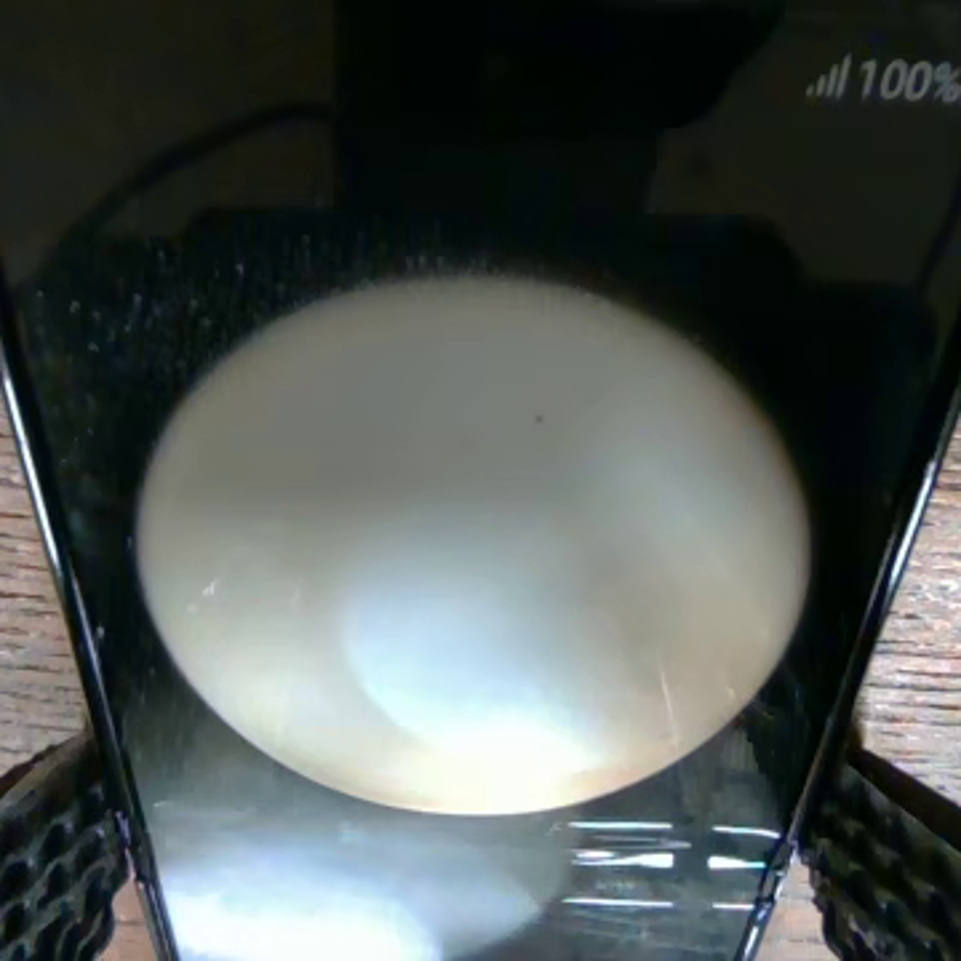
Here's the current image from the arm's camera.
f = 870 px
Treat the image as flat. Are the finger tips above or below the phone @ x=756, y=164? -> below
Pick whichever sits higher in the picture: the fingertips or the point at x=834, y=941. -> the fingertips
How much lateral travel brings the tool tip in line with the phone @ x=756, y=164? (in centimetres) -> right by 2.0
